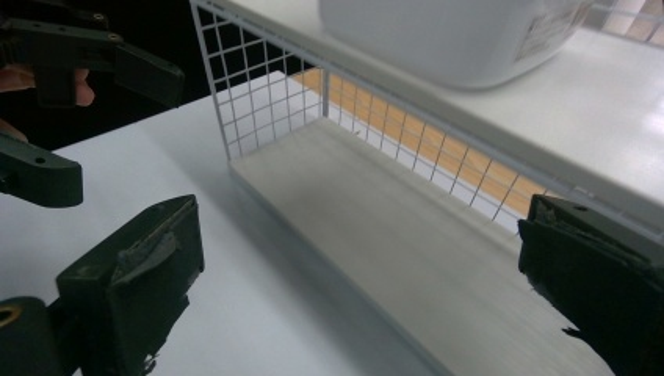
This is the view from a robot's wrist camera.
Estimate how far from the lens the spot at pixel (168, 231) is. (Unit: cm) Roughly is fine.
The camera is 7 centimetres from the spot at pixel (168, 231).
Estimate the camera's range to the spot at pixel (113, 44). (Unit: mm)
Depth: 188 millimetres.
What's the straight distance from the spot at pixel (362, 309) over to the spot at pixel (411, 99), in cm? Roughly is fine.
Best guess: 20 centimetres.
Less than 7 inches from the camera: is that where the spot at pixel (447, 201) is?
no
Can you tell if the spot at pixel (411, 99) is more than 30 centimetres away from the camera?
no
